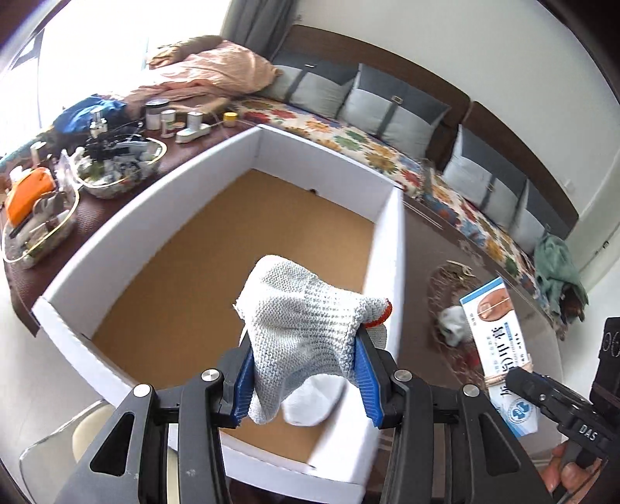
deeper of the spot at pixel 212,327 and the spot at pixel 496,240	the spot at pixel 496,240
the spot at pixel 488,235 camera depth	92 cm
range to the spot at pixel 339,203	48 cm
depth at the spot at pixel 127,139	43 cm
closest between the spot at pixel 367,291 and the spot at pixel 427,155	the spot at pixel 367,291
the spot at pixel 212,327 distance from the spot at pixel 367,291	22 cm
